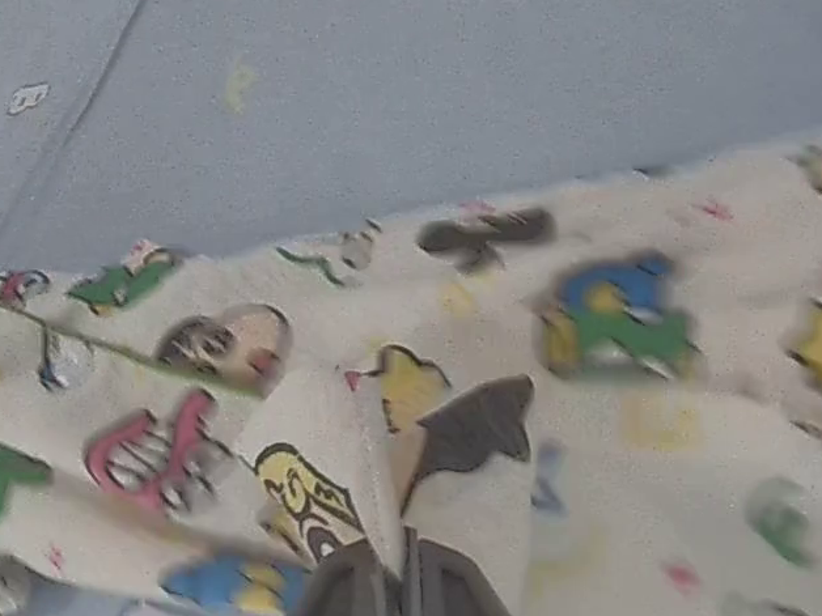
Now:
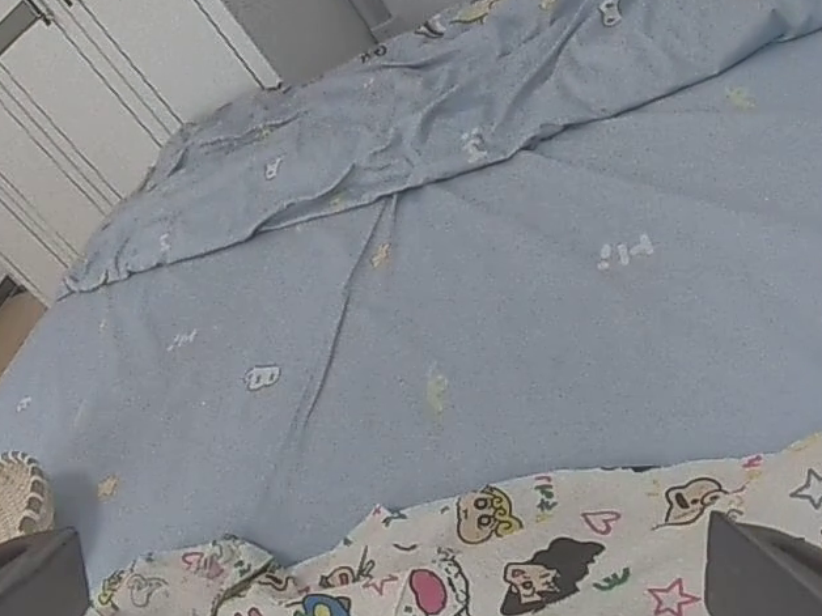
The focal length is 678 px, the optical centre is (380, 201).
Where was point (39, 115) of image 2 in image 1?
out of view
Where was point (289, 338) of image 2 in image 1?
[70, 48]
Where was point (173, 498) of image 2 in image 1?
out of view
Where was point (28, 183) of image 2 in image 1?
out of view
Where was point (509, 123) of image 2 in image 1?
out of view
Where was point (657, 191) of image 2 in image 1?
out of view
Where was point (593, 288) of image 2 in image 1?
out of view
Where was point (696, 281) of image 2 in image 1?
out of view
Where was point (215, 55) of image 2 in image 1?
out of view
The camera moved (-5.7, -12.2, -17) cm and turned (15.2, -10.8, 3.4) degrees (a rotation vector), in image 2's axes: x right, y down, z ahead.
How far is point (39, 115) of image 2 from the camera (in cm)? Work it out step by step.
In image 1: out of view, so can't triangulate
Estimated depth ≈ 180.8 cm
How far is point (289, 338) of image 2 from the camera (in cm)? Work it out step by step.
In image 1: (70, 48)
Lens distortion: too large to triangulate
Estimated depth ≈ 76.6 cm
